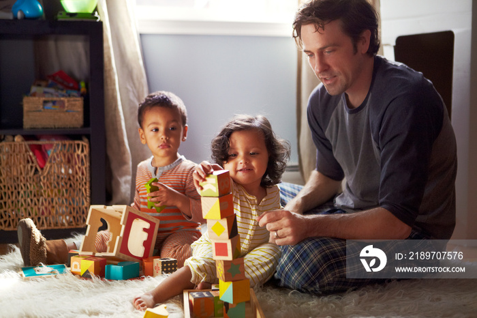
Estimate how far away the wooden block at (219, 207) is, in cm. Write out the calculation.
Opposite edges: (201, 206), (233, 206)
Real span ≈ 7.0 cm
Span in pixels = 233 - 201 = 32 px
Focal length ≈ 440 px
Distance from the camera = focal length * real span / span in pixels = 440 * 7.0 / 32 = 96.2 cm
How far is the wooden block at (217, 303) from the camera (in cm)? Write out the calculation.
Opposite edges: (216, 290), (219, 317)
Real span ≈ 6.8 cm
Span in pixels = sqrt((219 - 216)^2 + (317 - 290)^2) = 27 px
Distance from the camera = focal length * real span / span in pixels = 440 * 6.8 / 27 = 110.8 cm
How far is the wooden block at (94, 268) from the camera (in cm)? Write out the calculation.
Opposite edges: (80, 267), (105, 267)
Real span ≈ 7.7 cm
Span in pixels = 105 - 80 = 25 px
Distance from the camera = focal length * real span / span in pixels = 440 * 7.7 / 25 = 135.5 cm
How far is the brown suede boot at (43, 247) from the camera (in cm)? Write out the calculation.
Opposite edges: (18, 242), (65, 242)
Real span ≈ 15.7 cm
Span in pixels = 65 - 18 = 47 px
Distance from the camera = focal length * real span / span in pixels = 440 * 15.7 / 47 = 147.0 cm
